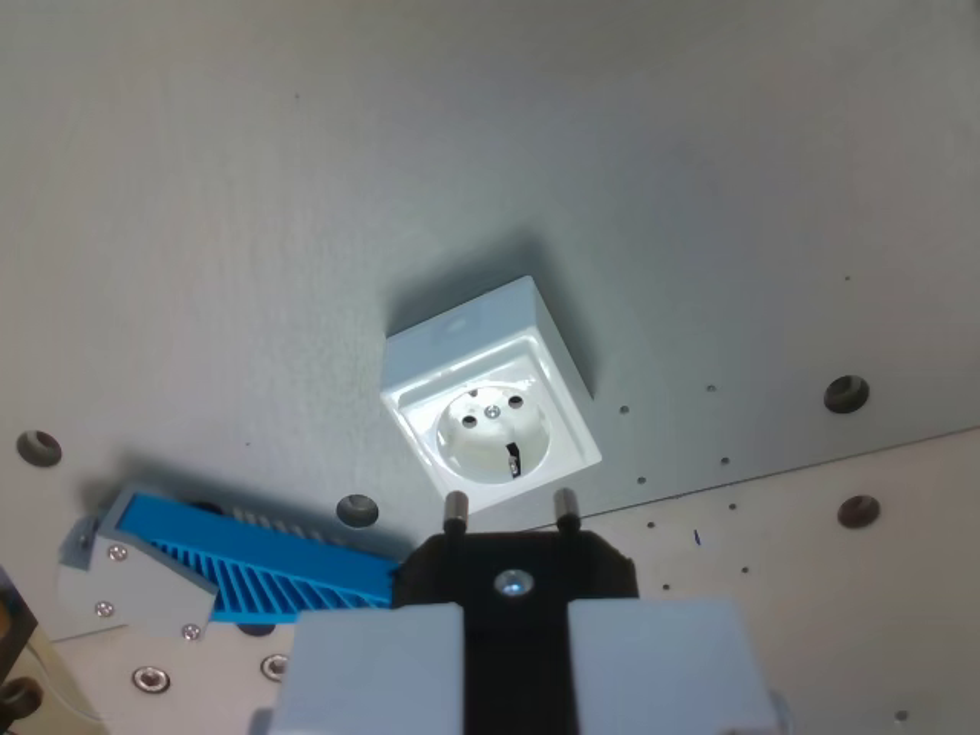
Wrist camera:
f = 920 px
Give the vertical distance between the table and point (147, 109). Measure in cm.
Relative to the table, the height of point (147, 109) is 0.0 cm.

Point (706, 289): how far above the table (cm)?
Point (706, 289) is 0.0 cm above the table.

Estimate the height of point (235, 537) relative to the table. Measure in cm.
Point (235, 537) is 1.9 cm above the table.

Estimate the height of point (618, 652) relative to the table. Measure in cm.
Point (618, 652) is 25.1 cm above the table.

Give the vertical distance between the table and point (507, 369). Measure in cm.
Point (507, 369) is 4.7 cm above the table.

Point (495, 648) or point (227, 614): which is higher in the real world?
Of point (495, 648) and point (227, 614), point (495, 648) is higher.

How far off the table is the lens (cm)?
The lens's height over the table is 32.5 cm.

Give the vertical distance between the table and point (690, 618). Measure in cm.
Relative to the table, the height of point (690, 618) is 24.6 cm.

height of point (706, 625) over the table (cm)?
Relative to the table, the height of point (706, 625) is 24.8 cm.

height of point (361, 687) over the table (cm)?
Relative to the table, the height of point (361, 687) is 25.5 cm.

